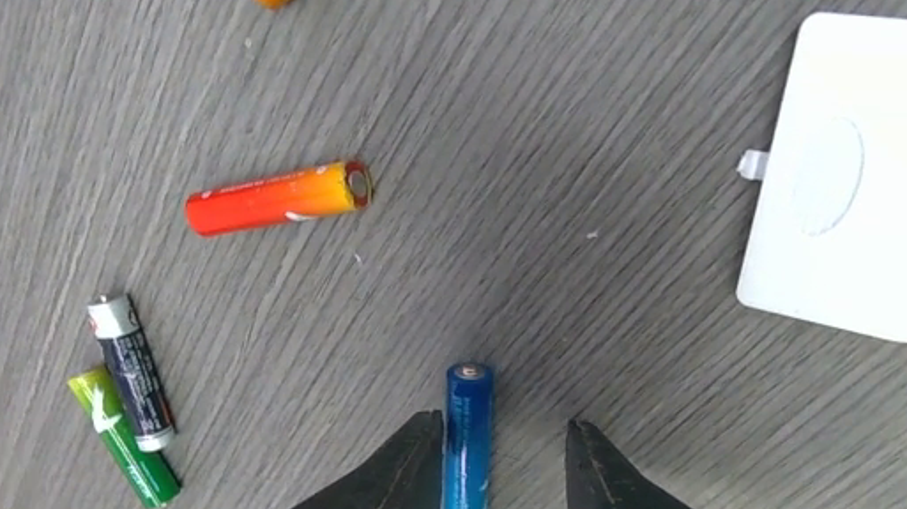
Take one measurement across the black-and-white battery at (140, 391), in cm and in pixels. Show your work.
True span ~ 4.3 cm
Edge pixels: (104, 296), (163, 448)
Span in the image = sqrt((163 - 104)**2 + (448 - 296)**2) = 163 px
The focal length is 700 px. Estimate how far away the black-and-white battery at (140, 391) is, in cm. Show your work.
Distance from the camera = focal length * true span / span in the image = 700 * 4.3 / 163 = 18.5 cm
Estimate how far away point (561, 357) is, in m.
0.145
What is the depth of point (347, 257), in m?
0.153
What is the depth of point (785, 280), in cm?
12.1
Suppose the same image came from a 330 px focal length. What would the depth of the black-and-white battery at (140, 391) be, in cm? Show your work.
Distance from the camera = focal length * true span / span in the image = 330 * 4.3 / 163 = 8.7 cm
